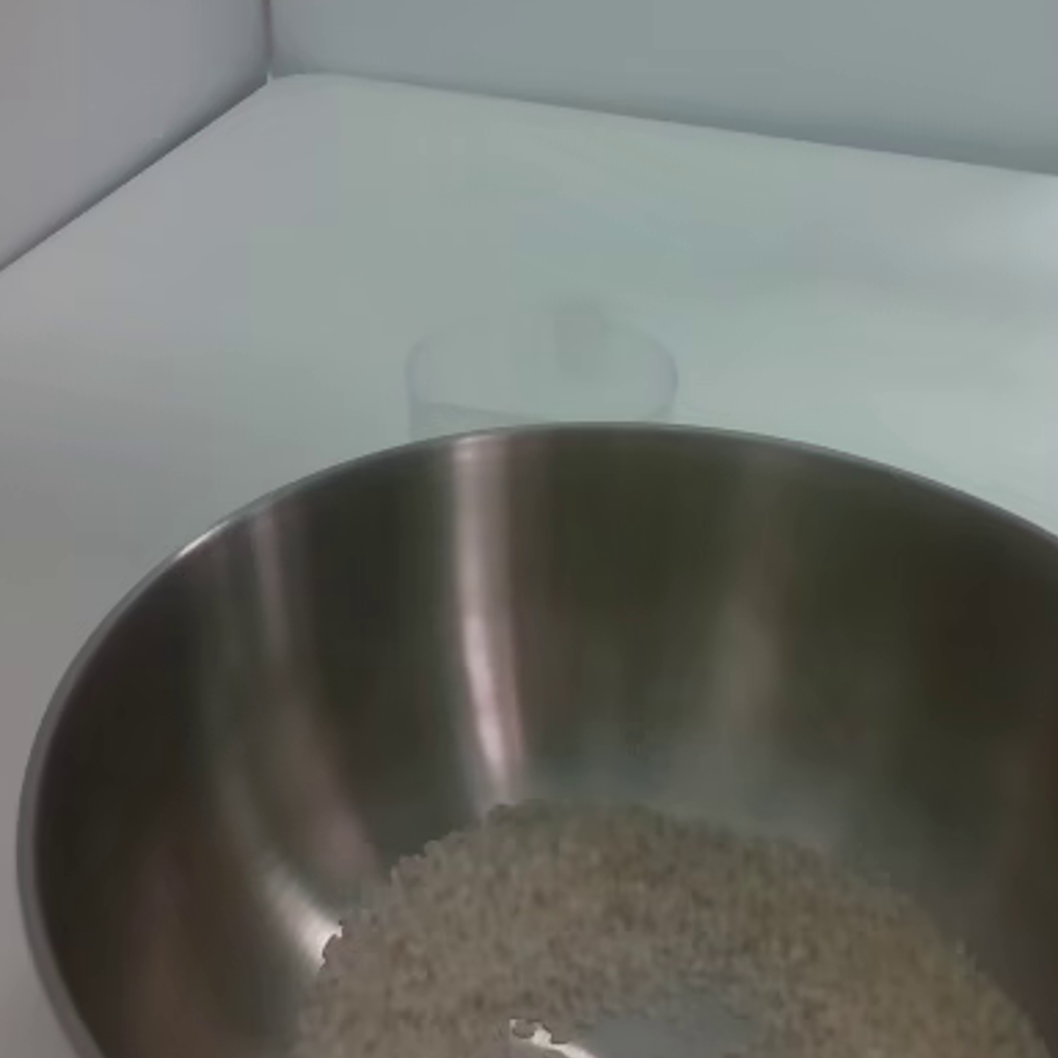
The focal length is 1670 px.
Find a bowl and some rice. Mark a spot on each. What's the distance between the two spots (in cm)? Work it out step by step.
Bowl: at (737, 615), depth: about 39.6 cm
Rice: at (668, 957), depth: about 36.4 cm
Offset across the image: about 7.3 cm
Depth offset = 39.6 - 36.4 = 3.2 cm
Distance = sqrt(offset across the image^2 + depth offset^2) = sqrt(7.3^2 + 3.2^2) = 8.0 cm
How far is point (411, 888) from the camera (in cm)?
37.3
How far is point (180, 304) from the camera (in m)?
0.632
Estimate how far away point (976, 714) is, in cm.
36.4
